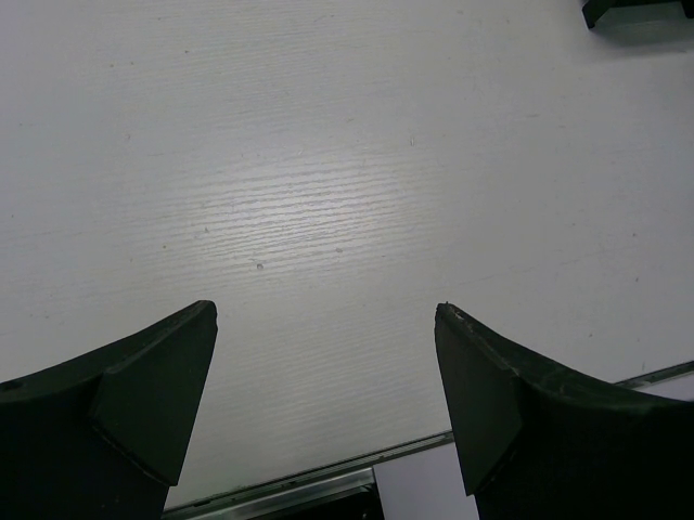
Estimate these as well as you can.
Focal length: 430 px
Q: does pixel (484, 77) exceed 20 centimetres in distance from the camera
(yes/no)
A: Yes.
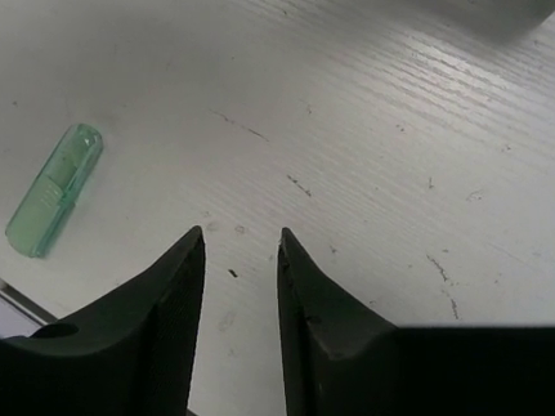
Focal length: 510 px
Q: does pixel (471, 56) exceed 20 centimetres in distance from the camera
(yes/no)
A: Yes.
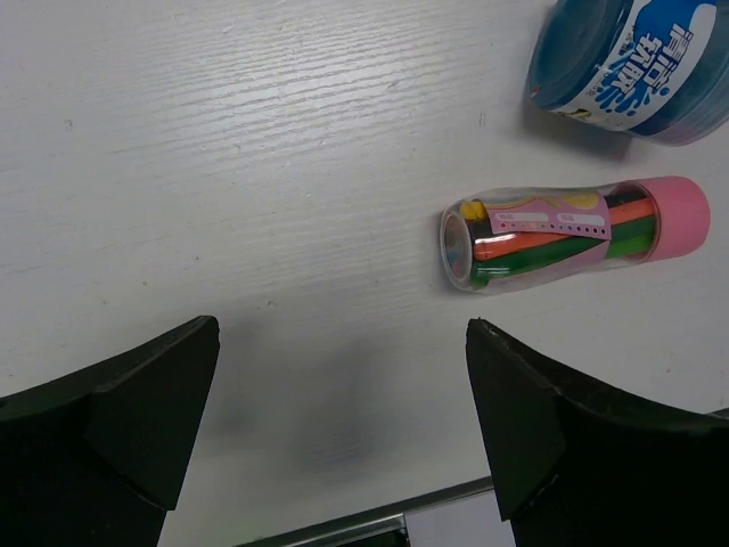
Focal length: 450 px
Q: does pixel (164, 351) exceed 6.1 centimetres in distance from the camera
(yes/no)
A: Yes.
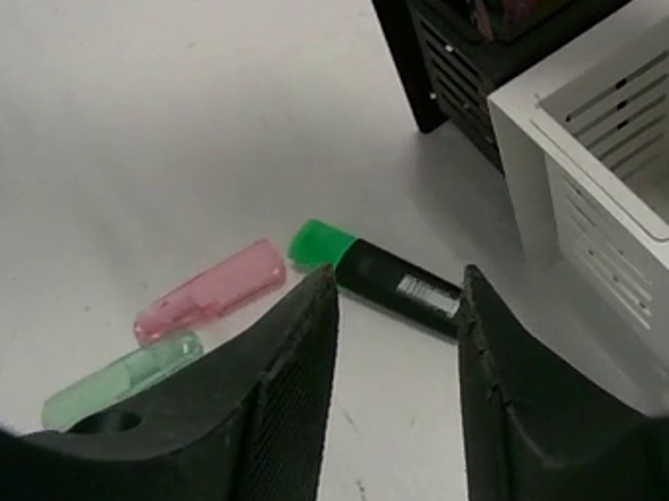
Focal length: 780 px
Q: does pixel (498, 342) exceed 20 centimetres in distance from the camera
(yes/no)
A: No.
